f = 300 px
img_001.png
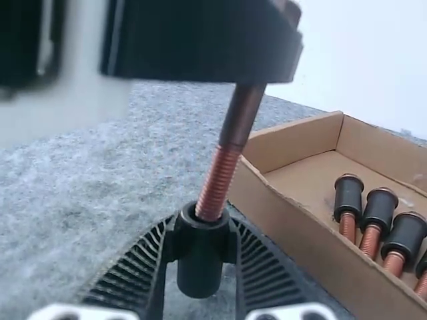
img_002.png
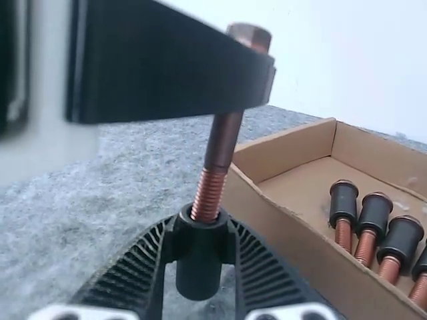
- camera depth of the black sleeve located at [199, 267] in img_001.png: 0.113 m
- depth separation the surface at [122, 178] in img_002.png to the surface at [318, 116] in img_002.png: 0.176 m
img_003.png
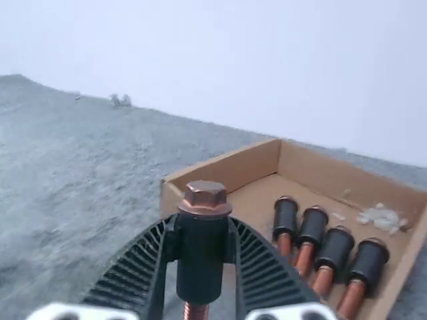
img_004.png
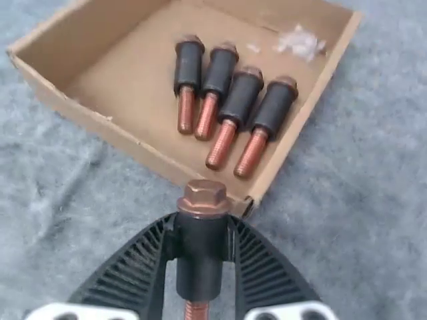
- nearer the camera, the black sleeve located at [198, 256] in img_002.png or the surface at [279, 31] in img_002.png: the black sleeve located at [198, 256] in img_002.png
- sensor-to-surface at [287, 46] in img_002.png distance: 0.410 m
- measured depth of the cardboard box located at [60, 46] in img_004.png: 0.180 m
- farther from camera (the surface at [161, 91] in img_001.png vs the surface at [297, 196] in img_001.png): the surface at [161, 91] in img_001.png
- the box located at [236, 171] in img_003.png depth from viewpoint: 0.276 m
